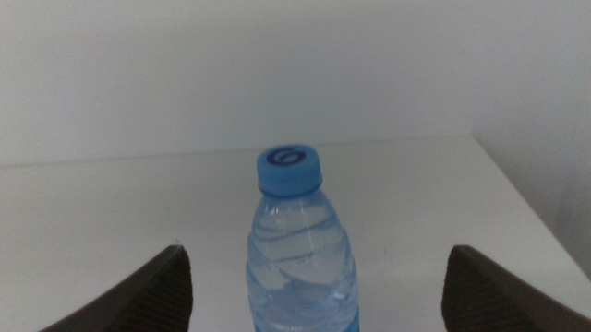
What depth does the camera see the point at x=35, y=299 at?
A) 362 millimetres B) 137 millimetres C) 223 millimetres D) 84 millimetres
A
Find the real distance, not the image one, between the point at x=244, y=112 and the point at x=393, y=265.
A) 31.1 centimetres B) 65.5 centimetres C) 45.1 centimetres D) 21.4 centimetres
A
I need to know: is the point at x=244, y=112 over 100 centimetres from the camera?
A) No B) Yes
A
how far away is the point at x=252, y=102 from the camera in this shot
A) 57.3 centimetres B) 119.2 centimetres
A
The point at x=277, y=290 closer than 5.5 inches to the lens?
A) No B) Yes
A
